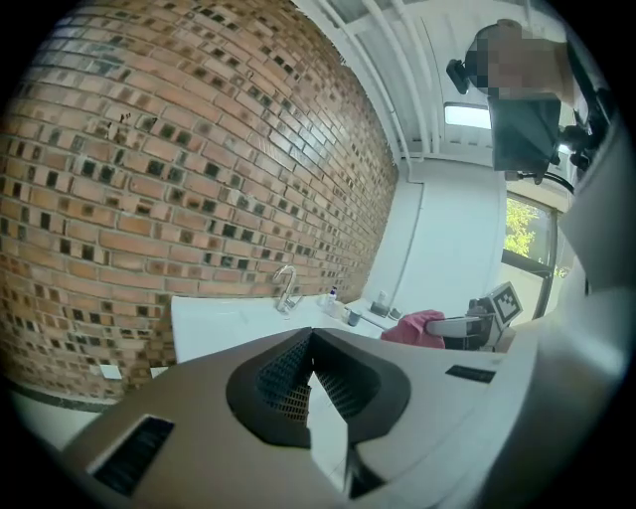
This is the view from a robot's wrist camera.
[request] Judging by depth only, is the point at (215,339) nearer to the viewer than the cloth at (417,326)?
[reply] nope
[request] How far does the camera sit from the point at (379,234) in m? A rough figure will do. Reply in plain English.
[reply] Estimated at 1.73 meters.
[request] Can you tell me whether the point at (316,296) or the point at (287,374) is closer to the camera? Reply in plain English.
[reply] That would be the point at (287,374).
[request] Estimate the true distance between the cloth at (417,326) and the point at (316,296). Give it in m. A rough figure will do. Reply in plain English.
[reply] Around 0.90 meters.
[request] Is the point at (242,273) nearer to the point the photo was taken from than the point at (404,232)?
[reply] yep
